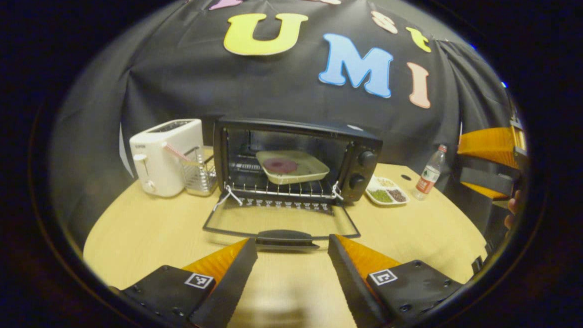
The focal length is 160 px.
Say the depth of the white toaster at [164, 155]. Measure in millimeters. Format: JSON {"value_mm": 270}
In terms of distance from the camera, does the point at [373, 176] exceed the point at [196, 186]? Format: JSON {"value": true}
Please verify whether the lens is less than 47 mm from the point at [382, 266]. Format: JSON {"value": false}
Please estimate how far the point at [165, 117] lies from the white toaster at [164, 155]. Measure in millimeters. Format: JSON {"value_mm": 416}
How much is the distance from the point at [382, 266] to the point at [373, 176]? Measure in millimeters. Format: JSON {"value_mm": 524}
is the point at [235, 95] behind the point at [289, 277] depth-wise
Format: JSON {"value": true}
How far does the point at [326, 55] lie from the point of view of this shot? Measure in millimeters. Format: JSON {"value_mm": 489}
